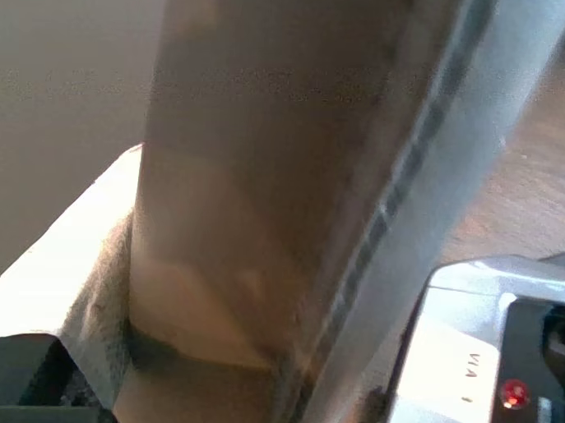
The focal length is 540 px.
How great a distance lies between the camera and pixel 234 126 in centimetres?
7.1

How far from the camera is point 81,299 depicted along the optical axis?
0.089 metres

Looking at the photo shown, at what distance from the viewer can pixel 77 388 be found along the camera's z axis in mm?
87

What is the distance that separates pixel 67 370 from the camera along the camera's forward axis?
8.6 cm

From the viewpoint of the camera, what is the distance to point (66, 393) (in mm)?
86

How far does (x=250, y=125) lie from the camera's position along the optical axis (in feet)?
0.231

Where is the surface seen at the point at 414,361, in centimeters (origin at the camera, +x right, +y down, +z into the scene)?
(14.2, 16.0, 56.2)

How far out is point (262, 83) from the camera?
0.067 meters

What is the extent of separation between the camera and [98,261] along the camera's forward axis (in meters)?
0.094

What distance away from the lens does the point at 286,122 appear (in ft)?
0.226
